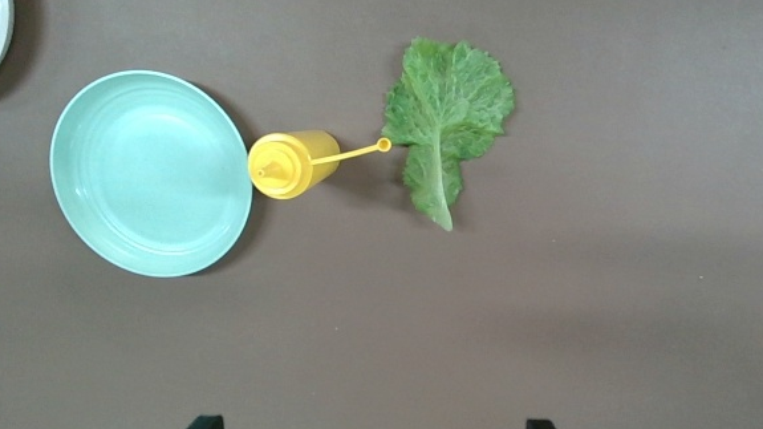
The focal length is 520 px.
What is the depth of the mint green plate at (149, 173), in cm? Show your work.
Physical size ~ 19.8 cm
Opposite edges: (150, 71), (150, 275)
Size in the image = 275 - 71 = 204 px
Distance from the camera = focal length * physical size / size in the image = 520 * 19.8 / 204 = 50.5 cm
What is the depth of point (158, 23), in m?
0.481
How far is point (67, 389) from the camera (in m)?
0.580
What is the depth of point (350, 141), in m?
0.502
